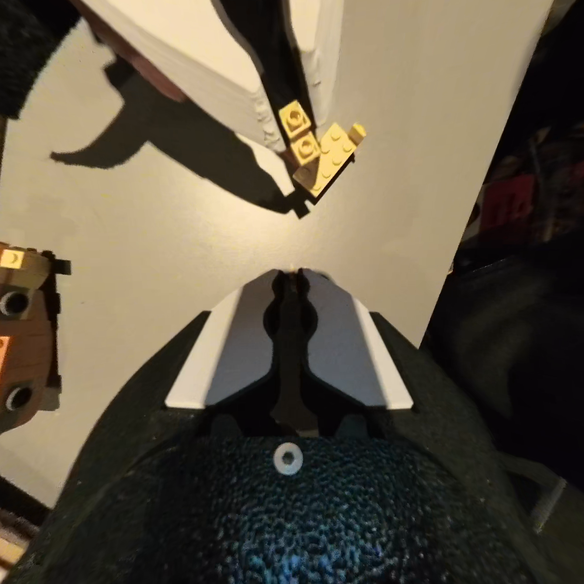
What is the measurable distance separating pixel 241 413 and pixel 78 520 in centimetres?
3.5

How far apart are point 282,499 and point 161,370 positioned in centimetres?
4.8

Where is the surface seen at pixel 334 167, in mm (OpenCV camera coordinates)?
(21, -63, 124)

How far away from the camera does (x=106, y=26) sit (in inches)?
2.75

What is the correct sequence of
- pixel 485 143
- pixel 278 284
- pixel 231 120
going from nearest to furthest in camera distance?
pixel 231 120, pixel 278 284, pixel 485 143

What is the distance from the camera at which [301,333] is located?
0.15m

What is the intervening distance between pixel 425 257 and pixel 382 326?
85 mm

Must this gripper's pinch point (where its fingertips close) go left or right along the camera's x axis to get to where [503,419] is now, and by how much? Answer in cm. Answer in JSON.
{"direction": "right", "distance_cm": 21.5}

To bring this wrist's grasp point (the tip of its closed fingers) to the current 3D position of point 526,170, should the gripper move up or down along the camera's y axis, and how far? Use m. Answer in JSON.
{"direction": "up", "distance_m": 0.081}

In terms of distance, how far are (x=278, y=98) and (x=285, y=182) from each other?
0.05m

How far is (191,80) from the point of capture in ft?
0.21

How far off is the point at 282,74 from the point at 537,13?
16.2cm

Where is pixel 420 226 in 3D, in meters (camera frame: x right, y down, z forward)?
(0.076, -0.039, 0.146)

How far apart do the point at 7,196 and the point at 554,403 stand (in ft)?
1.24

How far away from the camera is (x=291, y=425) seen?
0.540 feet

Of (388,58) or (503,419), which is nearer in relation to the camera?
(388,58)

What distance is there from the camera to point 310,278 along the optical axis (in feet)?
0.38

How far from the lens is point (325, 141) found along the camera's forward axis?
121 mm

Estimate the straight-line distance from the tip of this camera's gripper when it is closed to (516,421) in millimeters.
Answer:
269

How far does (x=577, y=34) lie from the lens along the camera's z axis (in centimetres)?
15.9

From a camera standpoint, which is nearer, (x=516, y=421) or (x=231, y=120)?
(x=231, y=120)

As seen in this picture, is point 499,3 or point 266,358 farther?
point 499,3

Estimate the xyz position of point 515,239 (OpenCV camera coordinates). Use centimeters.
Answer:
(17.5, -4.1, 19.2)

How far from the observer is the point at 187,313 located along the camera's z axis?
0.15 m

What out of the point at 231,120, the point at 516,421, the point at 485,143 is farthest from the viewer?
the point at 516,421

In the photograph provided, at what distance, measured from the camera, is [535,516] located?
32.0 centimetres

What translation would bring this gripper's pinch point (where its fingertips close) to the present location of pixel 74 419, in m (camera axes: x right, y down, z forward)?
(-0.136, 0.091, 0.011)
